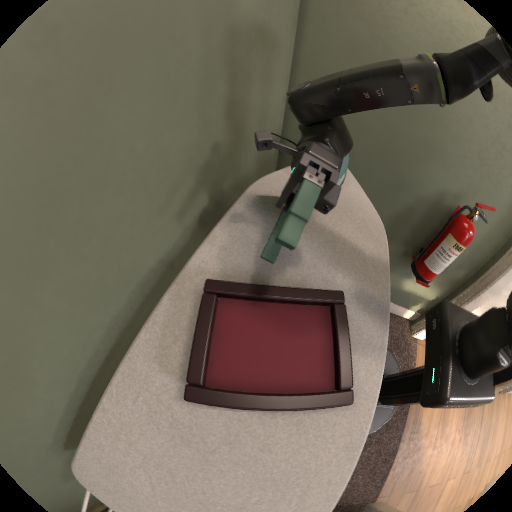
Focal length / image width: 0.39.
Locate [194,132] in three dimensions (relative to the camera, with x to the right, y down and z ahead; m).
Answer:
(-0.099, -0.199, 0.267)

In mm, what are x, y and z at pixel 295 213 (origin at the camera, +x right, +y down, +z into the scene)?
(37, -40, 182)

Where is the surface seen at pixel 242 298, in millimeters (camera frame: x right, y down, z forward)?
(-18, 58, 265)

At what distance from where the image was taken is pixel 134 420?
0.540 feet

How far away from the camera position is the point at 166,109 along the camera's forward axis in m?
0.192

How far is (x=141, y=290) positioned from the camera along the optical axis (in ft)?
0.959

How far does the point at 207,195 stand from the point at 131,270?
0.723 ft

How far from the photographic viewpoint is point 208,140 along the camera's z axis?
312 millimetres

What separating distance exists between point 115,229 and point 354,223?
0.470 metres

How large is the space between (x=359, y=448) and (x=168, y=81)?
553 millimetres

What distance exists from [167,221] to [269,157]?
1.778ft

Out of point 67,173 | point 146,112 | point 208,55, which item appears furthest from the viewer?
point 208,55

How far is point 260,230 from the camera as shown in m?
0.387

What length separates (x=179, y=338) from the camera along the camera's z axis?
24.9 cm

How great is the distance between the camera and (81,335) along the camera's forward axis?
177 millimetres

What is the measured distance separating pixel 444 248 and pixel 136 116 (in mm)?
1032

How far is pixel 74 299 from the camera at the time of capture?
0.162 meters

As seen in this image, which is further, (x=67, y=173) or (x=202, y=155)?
(x=202, y=155)

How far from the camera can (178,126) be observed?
0.229 metres

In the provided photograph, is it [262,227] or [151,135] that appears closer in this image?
[151,135]

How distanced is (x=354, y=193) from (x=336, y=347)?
45.9 centimetres

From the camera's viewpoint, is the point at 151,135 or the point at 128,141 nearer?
the point at 128,141

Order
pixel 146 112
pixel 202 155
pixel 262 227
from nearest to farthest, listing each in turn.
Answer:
1. pixel 146 112
2. pixel 202 155
3. pixel 262 227
